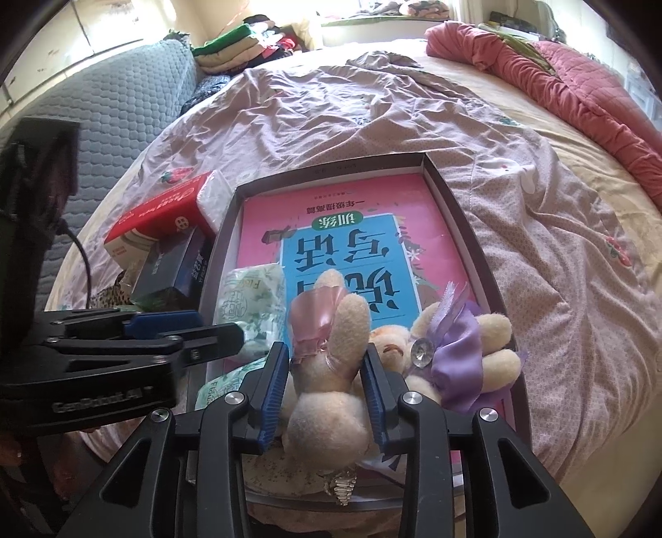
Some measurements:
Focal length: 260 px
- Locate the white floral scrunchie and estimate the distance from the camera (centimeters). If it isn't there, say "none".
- none
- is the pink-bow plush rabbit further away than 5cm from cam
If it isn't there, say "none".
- yep
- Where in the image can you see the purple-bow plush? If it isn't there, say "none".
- (459, 356)
